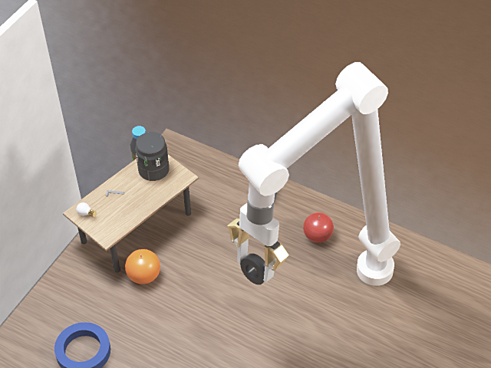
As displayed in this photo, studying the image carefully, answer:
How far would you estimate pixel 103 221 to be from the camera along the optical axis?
84.92 inches

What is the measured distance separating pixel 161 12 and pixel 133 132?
153.8cm

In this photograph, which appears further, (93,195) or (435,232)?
(435,232)

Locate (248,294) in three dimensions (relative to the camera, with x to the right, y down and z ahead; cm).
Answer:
(0.8, 24.1, 217.5)

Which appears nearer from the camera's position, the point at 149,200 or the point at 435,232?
the point at 149,200

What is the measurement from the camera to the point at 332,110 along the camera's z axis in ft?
5.514

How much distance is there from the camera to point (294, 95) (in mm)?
3441

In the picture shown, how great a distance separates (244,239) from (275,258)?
0.229 feet

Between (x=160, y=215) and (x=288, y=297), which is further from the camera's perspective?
(x=160, y=215)

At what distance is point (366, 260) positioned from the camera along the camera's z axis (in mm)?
2167

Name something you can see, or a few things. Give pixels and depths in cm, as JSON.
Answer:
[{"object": "bulb", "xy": [85, 210], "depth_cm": 214.8}]

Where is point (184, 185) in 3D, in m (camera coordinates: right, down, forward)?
(-0.136, 0.004, 2.218)

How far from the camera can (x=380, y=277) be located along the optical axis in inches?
85.01

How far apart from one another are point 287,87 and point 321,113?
179.4cm

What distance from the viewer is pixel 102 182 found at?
320.2 centimetres

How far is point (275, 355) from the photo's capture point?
2.077 meters

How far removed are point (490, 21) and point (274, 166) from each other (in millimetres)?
2237

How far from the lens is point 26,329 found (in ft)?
6.972
